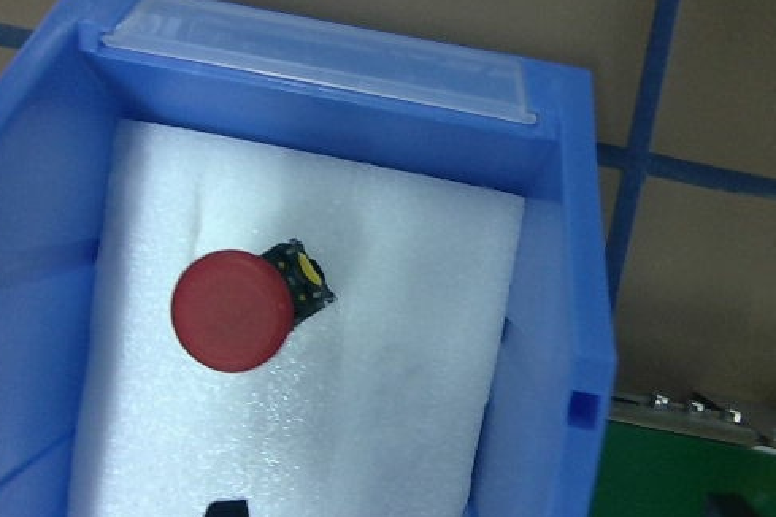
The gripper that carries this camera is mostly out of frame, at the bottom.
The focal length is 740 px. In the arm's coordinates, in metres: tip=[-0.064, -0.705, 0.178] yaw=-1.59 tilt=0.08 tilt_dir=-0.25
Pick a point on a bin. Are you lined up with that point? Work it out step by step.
Bin: at (0, 219)
Where the gripper would land: (438, 373)
Error right in the picture ≈ -0.142 m
Error up in the picture ≈ 0.067 m
Picture right, in the arm's axes = (cos(yaw), sin(yaw)) = (cos(-1.59), sin(-1.59)) = (-0.019, -1.000)
Picture up, in the arm's axes = (-sin(yaw), cos(yaw)) = (1.000, -0.019)
Move = error right × picture right + error up × picture up = -0.142 × (-0.019, -1.000) + 0.067 × (1.000, -0.019) = (0.070, 0.141) m
New position = tip + move = (-0.064, -0.705) + (0.070, 0.141) = (0.006, -0.564) m
Length of the move = √(0.070² + 0.141²) = 0.157 m
Lined up (within 0.02 m)? 0.157 ≥ 0.02, so no
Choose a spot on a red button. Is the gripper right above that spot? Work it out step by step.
Red button: at (234, 311)
Where the gripper would land: (438, 373)
Error right in the picture ≈ -0.067 m
Error up in the picture ≈ 0.038 m
Picture right, in the arm's axes = (cos(yaw), sin(yaw)) = (cos(-1.59), sin(-1.59)) = (-0.019, -1.000)
Picture up, in the arm's axes = (-sin(yaw), cos(yaw)) = (1.000, -0.019)
Move = error right × picture right + error up × picture up = -0.067 × (-0.019, -1.000) + 0.038 × (1.000, -0.019) = (0.039, 0.066) m
New position = tip + move = (-0.064, -0.705) + (0.039, 0.066) = (-0.025, -0.639) m
Length of the move = √(0.039² + 0.066²) = 0.077 m
Lined up (within 0.02 m)? 0.077 ≥ 0.02, so no
